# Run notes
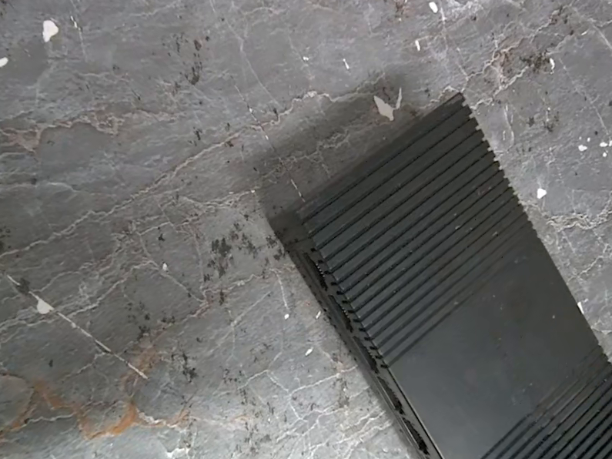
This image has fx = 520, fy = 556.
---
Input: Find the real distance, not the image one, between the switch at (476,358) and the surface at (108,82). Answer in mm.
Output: 138
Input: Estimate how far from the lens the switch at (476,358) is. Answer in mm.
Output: 158
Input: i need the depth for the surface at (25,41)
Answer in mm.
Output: 154
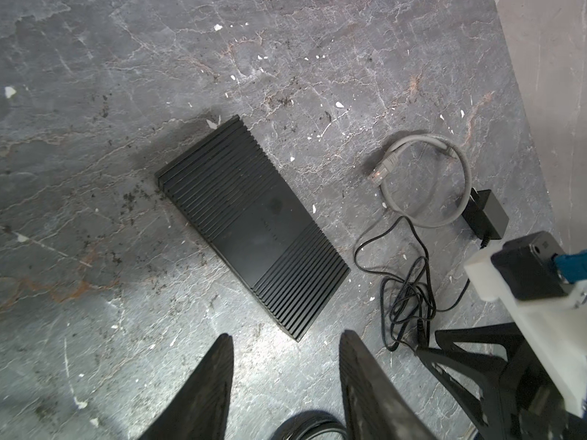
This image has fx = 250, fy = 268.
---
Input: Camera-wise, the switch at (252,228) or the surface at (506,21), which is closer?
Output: switch at (252,228)
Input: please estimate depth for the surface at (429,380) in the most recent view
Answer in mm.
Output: 269
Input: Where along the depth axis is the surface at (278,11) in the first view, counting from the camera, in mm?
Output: 179
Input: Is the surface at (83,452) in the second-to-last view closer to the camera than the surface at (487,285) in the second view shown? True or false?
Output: true
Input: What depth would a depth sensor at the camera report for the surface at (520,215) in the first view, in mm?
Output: 168
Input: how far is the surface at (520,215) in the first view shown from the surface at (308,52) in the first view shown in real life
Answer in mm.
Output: 86
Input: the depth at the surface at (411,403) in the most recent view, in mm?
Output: 256
